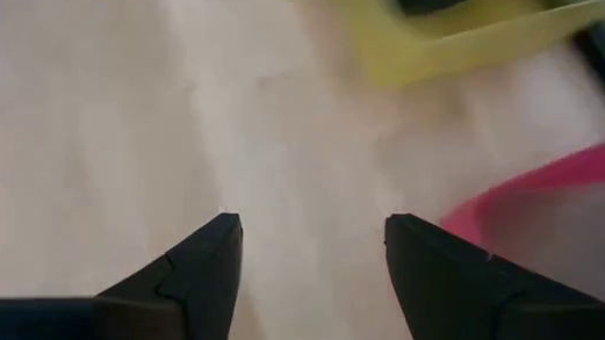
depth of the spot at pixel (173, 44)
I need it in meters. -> 0.274 m
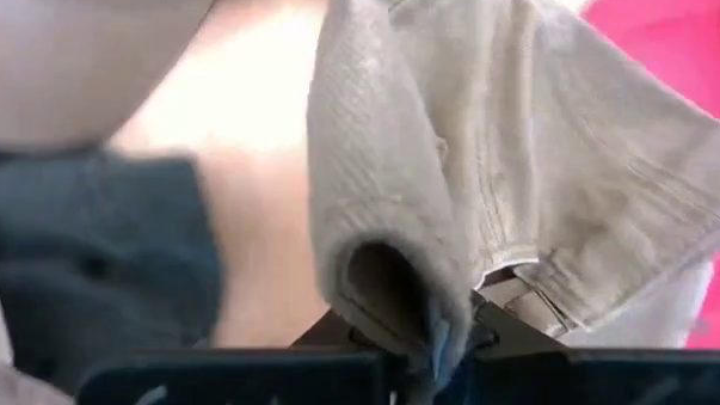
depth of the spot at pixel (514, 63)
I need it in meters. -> 0.168 m
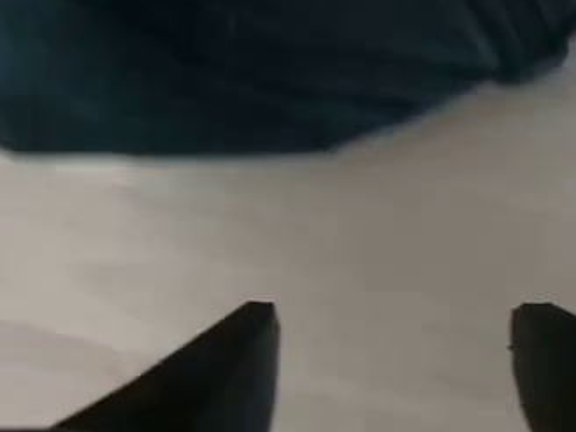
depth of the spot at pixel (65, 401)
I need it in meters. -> 0.186 m
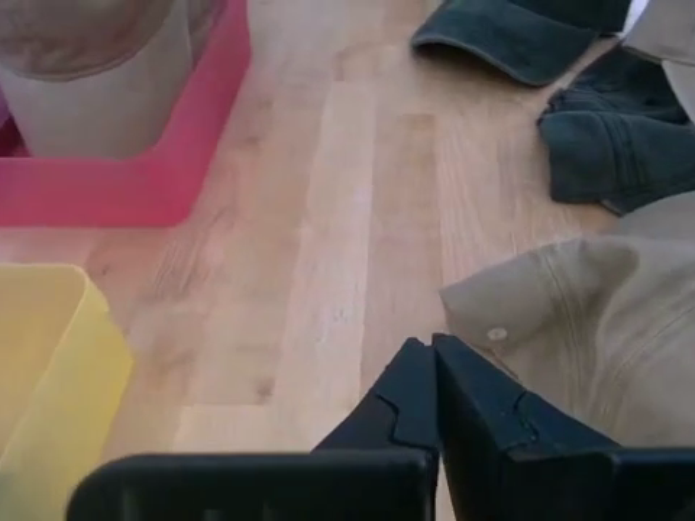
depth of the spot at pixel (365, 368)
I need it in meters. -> 0.260 m
